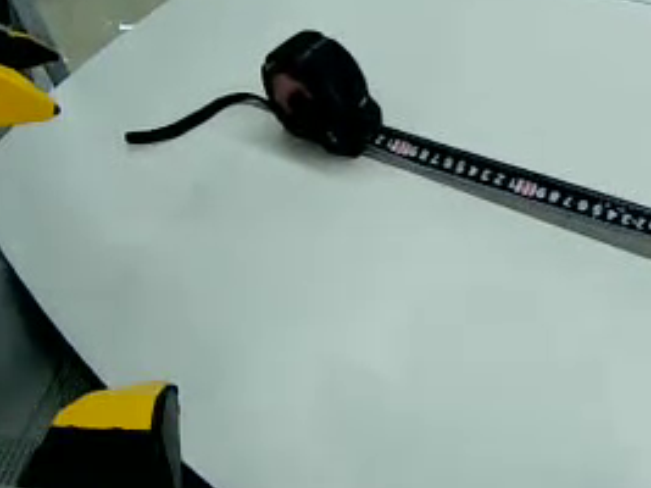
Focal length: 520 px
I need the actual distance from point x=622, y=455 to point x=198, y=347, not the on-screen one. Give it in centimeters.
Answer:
25.5 cm
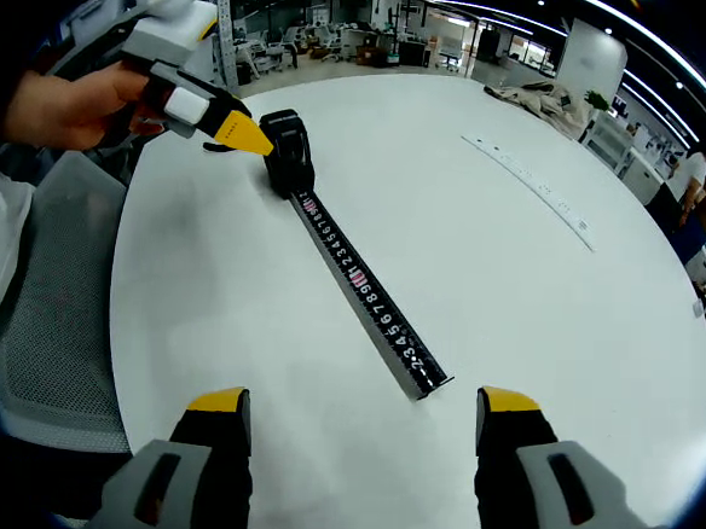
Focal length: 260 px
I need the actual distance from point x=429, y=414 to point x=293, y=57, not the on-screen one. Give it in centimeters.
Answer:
478.1 cm
